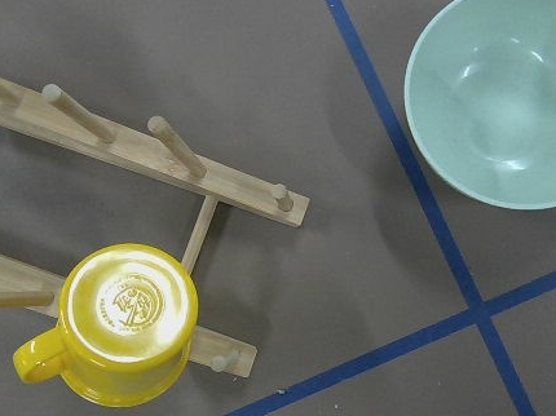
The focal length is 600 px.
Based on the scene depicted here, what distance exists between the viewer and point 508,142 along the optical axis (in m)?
0.379

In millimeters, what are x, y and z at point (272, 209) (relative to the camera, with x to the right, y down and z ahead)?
(-4, 1, 375)

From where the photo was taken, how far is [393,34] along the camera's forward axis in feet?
1.347

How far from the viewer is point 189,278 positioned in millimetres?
308

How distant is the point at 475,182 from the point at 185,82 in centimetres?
20.6

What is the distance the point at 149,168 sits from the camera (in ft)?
1.205

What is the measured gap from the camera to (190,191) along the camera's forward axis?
0.407 metres

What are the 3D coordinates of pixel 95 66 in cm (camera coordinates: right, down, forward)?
(-12.8, -9.9, 43.0)

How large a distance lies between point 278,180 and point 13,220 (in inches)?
7.21

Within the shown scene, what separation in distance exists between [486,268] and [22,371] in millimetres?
276

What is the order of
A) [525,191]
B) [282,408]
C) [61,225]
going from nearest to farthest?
1. [525,191]
2. [282,408]
3. [61,225]

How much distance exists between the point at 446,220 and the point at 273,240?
114 mm

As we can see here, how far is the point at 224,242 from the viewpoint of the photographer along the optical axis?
400 millimetres

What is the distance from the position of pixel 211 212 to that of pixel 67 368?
131 mm

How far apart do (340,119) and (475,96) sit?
0.288ft

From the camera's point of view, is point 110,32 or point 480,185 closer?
point 480,185

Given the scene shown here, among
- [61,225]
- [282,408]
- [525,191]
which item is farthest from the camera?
[61,225]

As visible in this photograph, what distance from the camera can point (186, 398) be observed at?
38.7 centimetres

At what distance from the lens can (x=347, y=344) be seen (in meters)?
0.381

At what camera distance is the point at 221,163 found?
408 mm

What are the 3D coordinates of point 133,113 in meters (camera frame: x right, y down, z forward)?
(-0.099, -0.065, 0.421)

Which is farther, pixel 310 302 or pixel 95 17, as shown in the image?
pixel 95 17

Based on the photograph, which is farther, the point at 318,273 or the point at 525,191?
the point at 318,273
